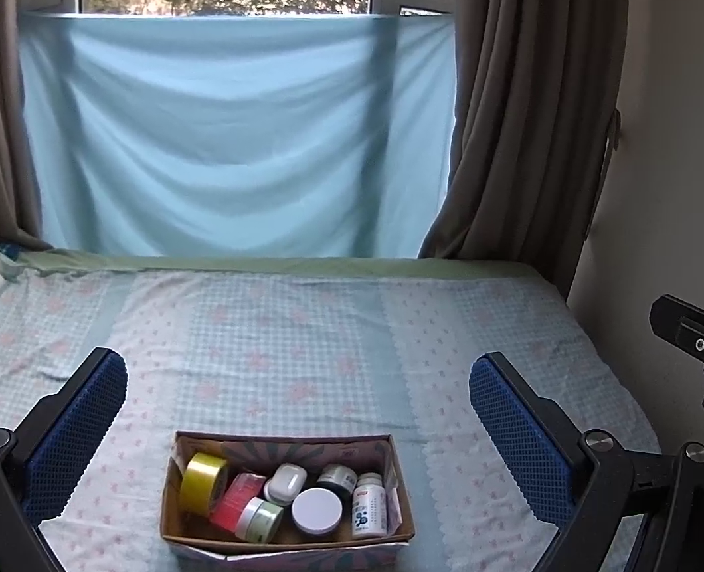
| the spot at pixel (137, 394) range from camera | 66 cm |
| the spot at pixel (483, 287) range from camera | 102 cm |
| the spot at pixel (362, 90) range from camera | 102 cm |
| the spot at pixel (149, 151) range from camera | 103 cm |
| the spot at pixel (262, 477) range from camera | 55 cm |
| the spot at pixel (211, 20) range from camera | 85 cm |
